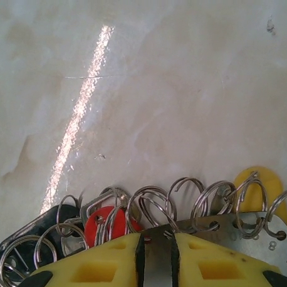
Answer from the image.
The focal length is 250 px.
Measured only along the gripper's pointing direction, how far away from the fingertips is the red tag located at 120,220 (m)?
approx. 0.016m
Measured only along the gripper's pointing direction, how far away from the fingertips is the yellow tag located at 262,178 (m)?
approx. 0.022m
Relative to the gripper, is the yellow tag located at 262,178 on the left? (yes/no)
no
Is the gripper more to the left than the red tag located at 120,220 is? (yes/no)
no
